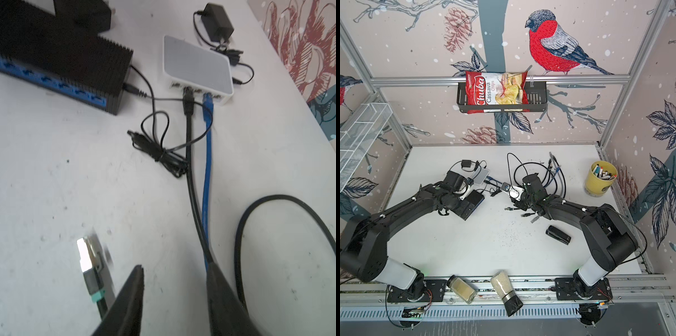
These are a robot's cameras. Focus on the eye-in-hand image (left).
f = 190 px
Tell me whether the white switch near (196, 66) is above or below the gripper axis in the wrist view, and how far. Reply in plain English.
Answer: I'd say 3.3 inches up.
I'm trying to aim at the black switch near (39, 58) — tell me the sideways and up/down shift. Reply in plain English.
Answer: Shift it 4.6 inches to the left and 3.6 inches up.
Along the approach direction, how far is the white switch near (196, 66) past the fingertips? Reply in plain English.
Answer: The white switch near (196, 66) is 8.4 inches ahead.
